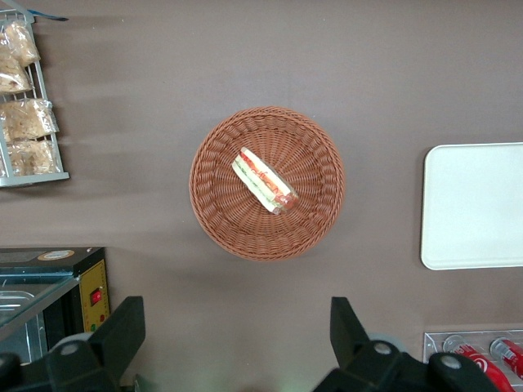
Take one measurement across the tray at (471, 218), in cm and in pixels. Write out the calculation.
Actual size ≈ 25.6 cm
Opposite edges: (471, 144), (471, 267)
Size in pixels = 267 - 144 = 123 px
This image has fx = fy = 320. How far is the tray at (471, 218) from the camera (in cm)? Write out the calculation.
Distance from the camera = focal length · actual size / size in pixels = 320 · 25.6 / 123 = 66.6 cm
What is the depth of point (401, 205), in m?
0.648
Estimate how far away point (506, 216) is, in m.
0.652
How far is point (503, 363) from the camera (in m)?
0.660
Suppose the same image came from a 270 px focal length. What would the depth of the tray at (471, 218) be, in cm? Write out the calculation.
Distance from the camera = focal length · actual size / size in pixels = 270 · 25.6 / 123 = 56.2 cm
